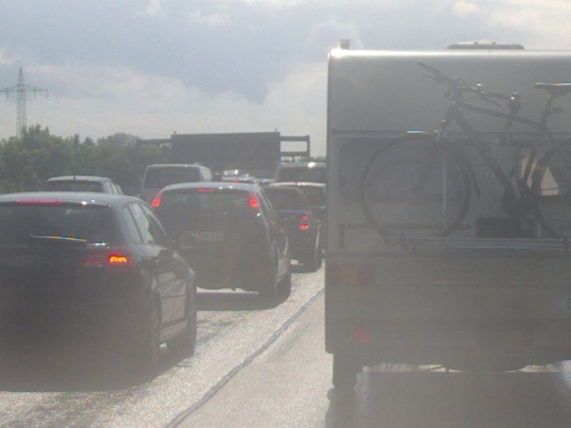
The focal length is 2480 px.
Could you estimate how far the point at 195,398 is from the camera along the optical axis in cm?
1709

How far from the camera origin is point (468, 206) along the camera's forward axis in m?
15.8

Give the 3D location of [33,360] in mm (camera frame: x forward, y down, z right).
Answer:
(18337, 1075, -1856)

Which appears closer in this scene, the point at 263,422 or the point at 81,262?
the point at 263,422

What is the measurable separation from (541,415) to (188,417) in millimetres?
2286

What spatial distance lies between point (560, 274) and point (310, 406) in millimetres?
2118

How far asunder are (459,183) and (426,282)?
0.68 meters

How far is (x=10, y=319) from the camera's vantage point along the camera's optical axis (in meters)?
18.1

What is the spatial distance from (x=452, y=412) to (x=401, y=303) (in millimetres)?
817

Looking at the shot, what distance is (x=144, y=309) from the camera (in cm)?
1825

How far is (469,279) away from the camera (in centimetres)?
1576

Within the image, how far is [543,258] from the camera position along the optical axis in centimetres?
1549

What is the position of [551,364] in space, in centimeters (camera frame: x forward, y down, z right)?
(1626, 98, 174)

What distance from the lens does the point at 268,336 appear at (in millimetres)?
23916

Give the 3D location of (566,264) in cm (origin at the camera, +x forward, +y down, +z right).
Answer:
(1575, 32, 178)

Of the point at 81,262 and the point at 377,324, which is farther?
the point at 81,262

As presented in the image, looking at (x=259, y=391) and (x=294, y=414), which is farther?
(x=259, y=391)

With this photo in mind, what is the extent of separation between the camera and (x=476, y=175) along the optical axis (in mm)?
15850

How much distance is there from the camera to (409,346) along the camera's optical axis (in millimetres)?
15903

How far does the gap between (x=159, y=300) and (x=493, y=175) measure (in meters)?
3.45

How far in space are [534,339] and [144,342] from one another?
356 centimetres
